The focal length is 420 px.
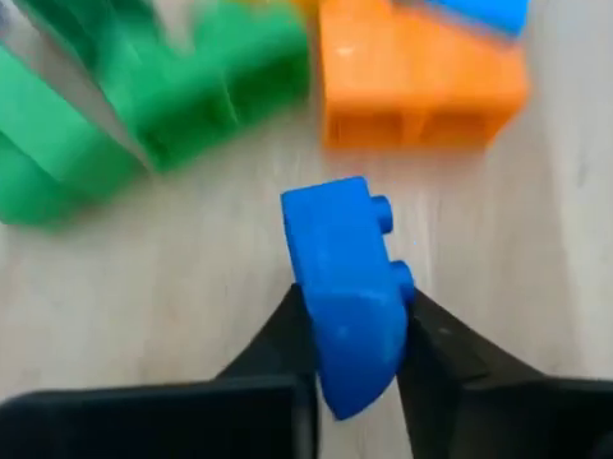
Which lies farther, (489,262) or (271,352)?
(489,262)

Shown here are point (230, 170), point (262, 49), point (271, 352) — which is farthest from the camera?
point (230, 170)

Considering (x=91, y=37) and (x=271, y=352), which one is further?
(x=91, y=37)

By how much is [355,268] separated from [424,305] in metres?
0.018

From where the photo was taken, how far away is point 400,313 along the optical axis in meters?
0.086

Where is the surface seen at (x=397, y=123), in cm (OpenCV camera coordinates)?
(3.0, -3.5, 13.6)

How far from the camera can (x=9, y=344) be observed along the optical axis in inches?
5.10

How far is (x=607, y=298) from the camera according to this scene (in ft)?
0.457

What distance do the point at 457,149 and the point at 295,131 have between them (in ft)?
0.201

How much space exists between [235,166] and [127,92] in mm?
42

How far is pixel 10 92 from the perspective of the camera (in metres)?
0.121

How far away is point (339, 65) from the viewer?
0.421ft

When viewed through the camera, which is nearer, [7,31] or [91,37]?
[91,37]

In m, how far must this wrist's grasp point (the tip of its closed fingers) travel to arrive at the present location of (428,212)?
0.055

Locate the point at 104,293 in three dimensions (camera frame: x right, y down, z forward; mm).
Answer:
(-66, 21, 135)

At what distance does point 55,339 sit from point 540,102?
0.639ft

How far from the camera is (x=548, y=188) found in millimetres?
151

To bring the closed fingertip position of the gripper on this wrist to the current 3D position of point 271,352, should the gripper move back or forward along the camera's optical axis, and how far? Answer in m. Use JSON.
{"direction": "back", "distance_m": 0.040}

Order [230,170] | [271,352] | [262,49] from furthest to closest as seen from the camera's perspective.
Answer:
1. [230,170]
2. [262,49]
3. [271,352]

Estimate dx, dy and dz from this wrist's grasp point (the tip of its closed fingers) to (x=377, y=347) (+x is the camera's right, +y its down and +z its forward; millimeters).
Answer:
(2, 5, -24)

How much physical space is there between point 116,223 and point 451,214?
0.117 m

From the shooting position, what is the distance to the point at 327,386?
0.278 feet

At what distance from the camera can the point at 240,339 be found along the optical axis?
5.19 inches

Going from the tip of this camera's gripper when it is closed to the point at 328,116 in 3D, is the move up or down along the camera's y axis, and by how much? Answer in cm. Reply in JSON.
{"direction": "up", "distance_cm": 5.4}

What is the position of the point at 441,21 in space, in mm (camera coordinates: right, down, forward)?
(45, -69, 136)

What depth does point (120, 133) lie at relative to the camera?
151 mm

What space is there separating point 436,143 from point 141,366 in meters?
0.121
